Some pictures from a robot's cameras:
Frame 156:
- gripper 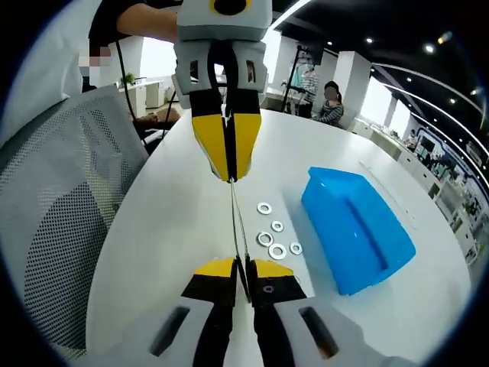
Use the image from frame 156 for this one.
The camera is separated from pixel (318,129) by 62.6 cm.
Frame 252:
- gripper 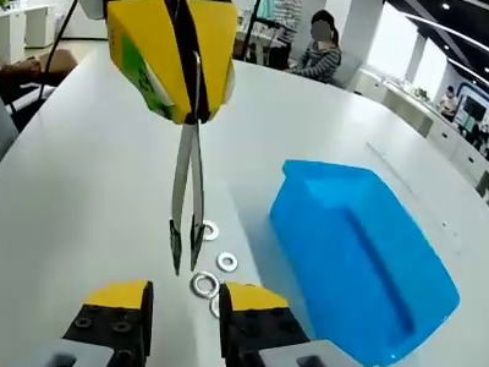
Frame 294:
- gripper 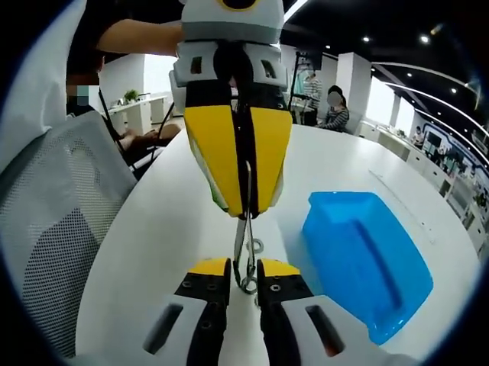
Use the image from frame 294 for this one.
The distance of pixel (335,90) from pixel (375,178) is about 185.2 cm.
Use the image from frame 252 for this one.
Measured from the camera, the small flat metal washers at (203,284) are 15.5 cm away.
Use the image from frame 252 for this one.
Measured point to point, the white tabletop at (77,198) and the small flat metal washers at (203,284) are 11.4 cm apart.
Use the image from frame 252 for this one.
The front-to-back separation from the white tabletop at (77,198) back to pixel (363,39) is 339.5 cm.
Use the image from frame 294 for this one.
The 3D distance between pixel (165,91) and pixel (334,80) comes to 478.7 cm.
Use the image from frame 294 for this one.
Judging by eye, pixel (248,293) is 11.9 cm from the camera.
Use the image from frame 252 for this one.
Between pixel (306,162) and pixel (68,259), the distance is 19.0 cm.
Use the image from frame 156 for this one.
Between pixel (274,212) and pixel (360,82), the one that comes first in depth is pixel (274,212).
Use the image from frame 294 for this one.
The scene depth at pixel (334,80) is 337.8 cm.
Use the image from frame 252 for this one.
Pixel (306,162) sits 21.1 cm from the camera.
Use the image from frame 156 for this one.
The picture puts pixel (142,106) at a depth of 259.1 cm.
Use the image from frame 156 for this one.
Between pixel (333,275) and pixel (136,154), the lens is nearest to pixel (333,275).
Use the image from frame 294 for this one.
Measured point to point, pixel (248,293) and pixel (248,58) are 18.4 cm apart.
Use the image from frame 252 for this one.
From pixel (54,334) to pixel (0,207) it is 11.0 cm.
